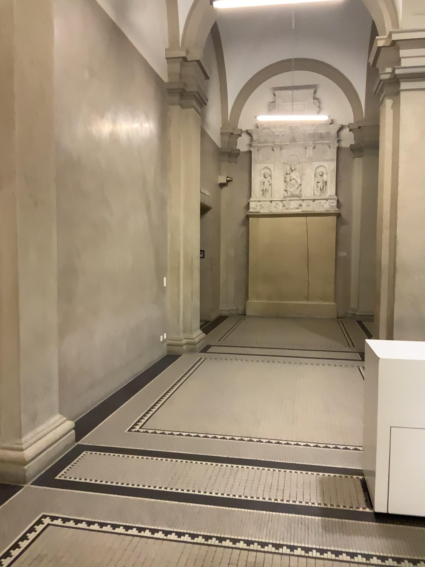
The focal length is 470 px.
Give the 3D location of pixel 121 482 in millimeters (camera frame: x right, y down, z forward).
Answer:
(-630, 1441, 3318)

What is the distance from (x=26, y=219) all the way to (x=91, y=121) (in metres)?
1.86

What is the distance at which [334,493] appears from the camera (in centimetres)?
320

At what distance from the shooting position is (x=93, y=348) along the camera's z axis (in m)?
4.88

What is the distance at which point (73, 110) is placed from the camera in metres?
4.48

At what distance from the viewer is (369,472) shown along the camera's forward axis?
348 centimetres

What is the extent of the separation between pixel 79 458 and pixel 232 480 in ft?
4.01

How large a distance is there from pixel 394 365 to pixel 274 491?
1.21 m

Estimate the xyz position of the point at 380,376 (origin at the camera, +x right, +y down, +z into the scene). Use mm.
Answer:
(1029, 603, 2877)

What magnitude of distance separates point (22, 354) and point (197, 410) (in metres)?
2.01

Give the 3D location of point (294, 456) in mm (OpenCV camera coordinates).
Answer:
(660, 1425, 3768)

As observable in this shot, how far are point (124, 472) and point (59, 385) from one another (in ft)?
3.69

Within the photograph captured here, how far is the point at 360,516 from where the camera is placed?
2.92 meters

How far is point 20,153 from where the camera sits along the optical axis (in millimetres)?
3342

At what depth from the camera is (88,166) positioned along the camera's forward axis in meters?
4.72

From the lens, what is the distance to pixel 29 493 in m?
3.15

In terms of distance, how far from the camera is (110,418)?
4590mm

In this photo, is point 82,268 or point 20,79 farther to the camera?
point 82,268

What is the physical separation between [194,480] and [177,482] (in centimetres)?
13
